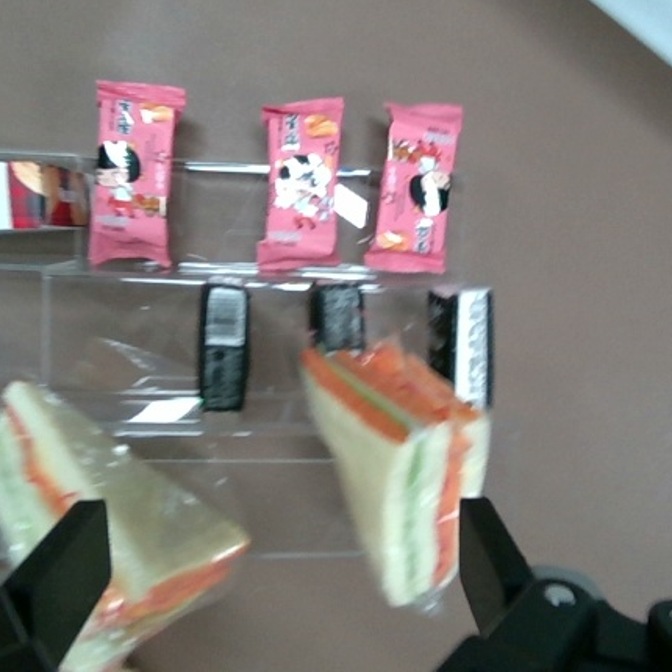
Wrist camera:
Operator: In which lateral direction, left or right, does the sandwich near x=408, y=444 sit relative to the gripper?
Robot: Measured against the claw, the sandwich near x=408, y=444 lies right.
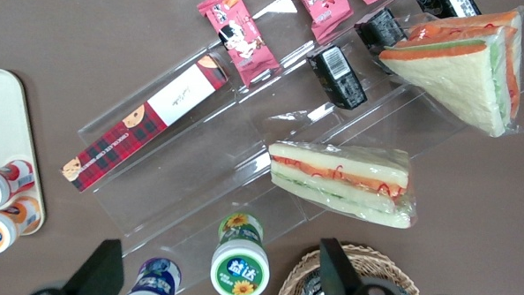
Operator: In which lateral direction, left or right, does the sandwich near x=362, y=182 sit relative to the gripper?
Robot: Measured against the claw, the sandwich near x=362, y=182 lies right.
